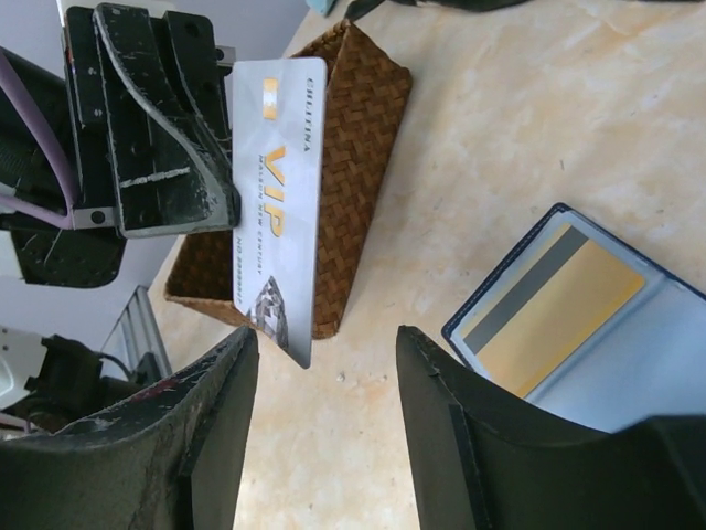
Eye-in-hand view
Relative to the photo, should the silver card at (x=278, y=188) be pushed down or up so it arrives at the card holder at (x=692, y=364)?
down
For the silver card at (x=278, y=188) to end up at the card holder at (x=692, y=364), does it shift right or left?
right
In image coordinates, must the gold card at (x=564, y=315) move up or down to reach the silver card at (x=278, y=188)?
up
